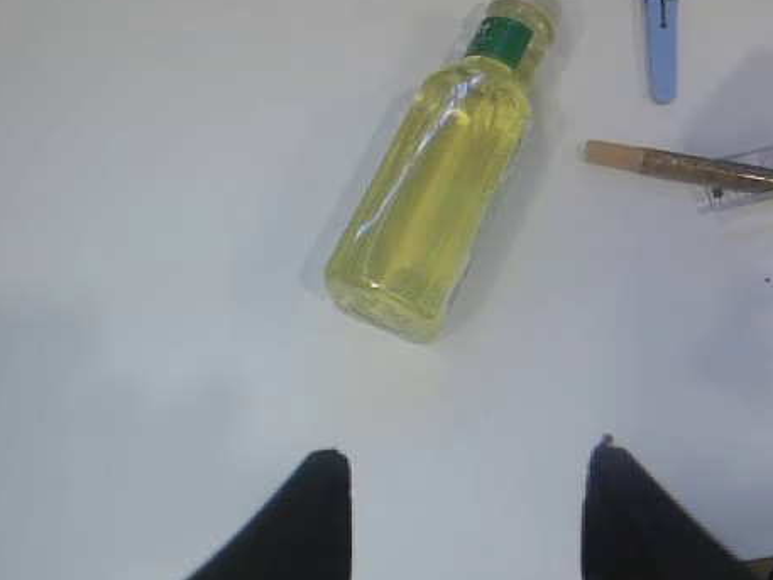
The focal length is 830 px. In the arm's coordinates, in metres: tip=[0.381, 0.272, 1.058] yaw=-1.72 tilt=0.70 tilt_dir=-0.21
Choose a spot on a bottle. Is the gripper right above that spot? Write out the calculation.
Bottle: pixel (394, 271)
Going straight down, the gripper lands at: (428, 555)
Error right in the image ~ -0.020 m
Error up in the image ~ 0.123 m
Image right, in the arm's axes = (cos(yaw), sin(yaw)) = (cos(-1.72), sin(-1.72)) = (-0.149, -0.989)
Image up, in the arm's axes = (-sin(yaw), cos(yaw)) = (0.989, -0.149)
Move = error right * image right + error up * image up = -0.020 * (-0.149, -0.989) + 0.123 * (0.989, -0.149) = (0.125, 0.001) m
New position = tip + move = (0.381, 0.272) + (0.125, 0.001) = (0.506, 0.273) m
Length of the move = sqrt(0.125**2 + 0.001**2) = 0.125 m
Lined up (within 0.02 m)? 0.125 >= 0.02, so no
